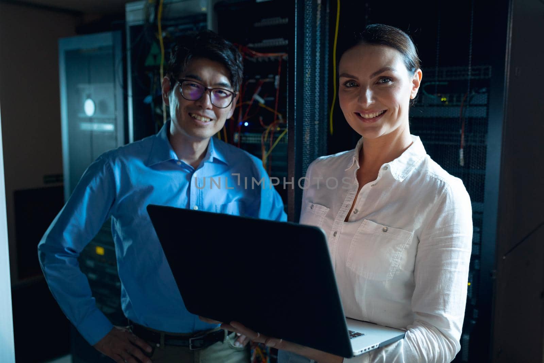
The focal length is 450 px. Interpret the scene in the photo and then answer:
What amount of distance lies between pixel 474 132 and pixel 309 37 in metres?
0.61

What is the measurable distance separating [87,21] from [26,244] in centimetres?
194

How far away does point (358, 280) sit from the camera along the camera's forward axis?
107 cm

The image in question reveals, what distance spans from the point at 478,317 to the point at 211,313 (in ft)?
3.07

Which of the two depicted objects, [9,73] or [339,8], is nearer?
[339,8]

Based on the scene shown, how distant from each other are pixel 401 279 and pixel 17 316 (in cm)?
328

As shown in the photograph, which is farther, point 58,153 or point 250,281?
point 58,153

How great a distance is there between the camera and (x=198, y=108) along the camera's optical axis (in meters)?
1.39

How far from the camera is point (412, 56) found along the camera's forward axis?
113 centimetres

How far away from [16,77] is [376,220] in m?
3.48

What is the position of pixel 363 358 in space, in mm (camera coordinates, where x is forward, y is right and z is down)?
(923, 187, 360)

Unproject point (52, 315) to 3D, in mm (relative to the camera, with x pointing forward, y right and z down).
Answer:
(3385, -1636, 1003)

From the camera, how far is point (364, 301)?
1065 mm

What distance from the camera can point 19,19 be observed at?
3539 millimetres

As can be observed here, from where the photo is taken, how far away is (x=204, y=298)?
964mm

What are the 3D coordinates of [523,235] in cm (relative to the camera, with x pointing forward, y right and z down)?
(167, 92, 20)

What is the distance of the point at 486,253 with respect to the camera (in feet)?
4.69

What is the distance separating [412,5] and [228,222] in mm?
1097

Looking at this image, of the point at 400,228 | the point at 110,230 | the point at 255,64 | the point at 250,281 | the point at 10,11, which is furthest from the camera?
the point at 10,11

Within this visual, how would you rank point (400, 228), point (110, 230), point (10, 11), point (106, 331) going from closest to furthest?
point (400, 228) → point (106, 331) → point (110, 230) → point (10, 11)

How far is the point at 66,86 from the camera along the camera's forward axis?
2682 mm

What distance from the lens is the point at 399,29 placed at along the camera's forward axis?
1145mm

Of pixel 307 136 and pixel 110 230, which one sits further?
pixel 110 230
